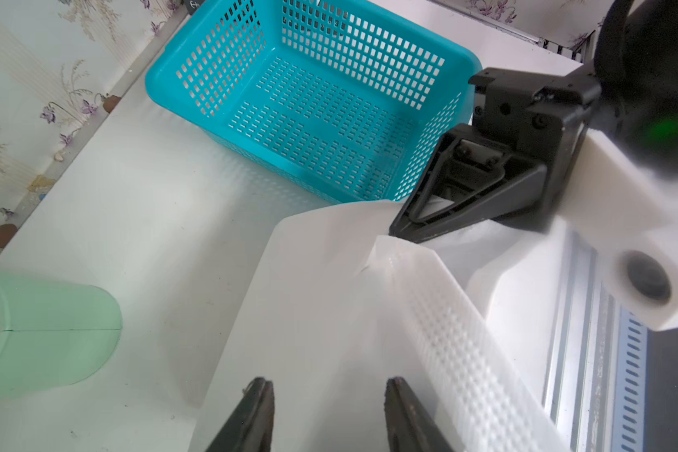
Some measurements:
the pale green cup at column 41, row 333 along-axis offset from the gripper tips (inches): 4
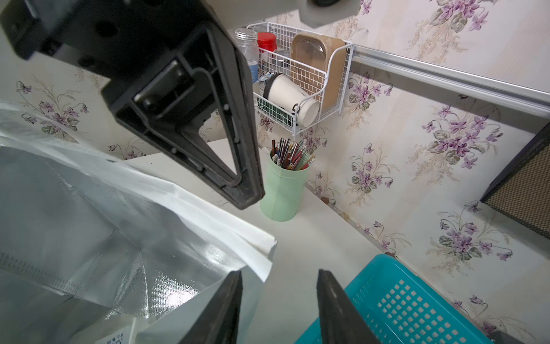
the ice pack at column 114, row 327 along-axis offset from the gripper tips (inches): 3
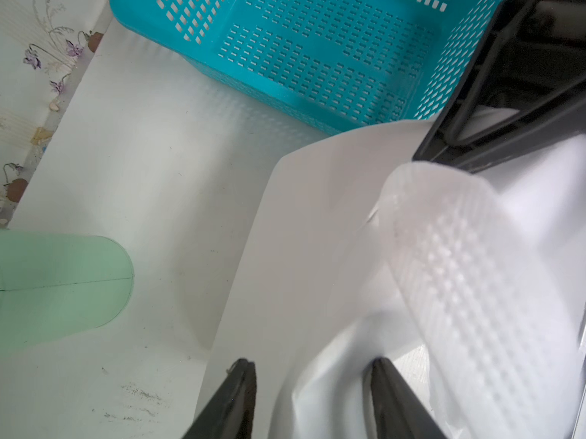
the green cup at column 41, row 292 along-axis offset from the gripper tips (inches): 4
